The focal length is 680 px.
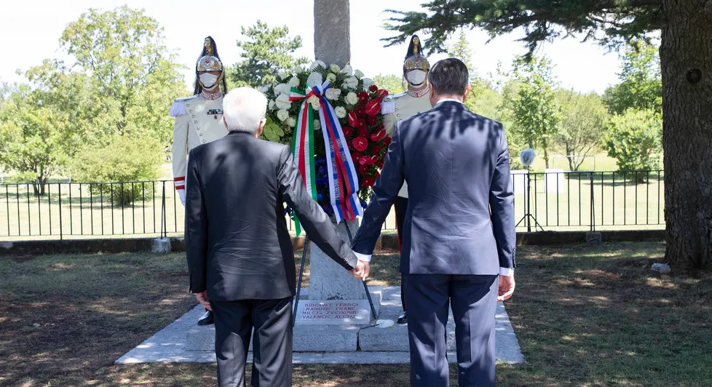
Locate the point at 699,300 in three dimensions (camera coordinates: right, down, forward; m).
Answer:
(3.44, 1.07, 6.83)

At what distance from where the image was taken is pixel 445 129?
324 centimetres

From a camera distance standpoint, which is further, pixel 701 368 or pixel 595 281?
pixel 595 281

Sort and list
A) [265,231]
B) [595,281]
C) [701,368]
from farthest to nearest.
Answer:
[595,281] → [701,368] → [265,231]

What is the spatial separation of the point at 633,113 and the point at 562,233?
20072 mm

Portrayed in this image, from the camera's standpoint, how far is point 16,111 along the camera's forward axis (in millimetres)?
27375

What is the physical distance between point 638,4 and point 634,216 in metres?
7.03

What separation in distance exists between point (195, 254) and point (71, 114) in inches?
998

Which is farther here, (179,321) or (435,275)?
(179,321)

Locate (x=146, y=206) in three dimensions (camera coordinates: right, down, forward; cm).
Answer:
(-613, 39, 2005)

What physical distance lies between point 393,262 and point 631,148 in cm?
1981

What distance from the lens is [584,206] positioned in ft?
56.6

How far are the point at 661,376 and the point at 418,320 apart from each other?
7.43ft

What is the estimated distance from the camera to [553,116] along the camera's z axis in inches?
1189

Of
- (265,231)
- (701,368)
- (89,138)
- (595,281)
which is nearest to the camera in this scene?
(265,231)

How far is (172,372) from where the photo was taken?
16.1 feet

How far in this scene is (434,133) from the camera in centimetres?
325

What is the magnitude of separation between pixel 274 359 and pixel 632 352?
10.2 feet

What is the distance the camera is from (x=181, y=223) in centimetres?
1539

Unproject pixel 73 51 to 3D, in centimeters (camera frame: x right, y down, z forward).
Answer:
(-1055, -532, 2559)

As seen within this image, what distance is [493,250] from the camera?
329 cm

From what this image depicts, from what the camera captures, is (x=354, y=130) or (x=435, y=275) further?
(x=354, y=130)

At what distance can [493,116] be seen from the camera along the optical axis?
141ft
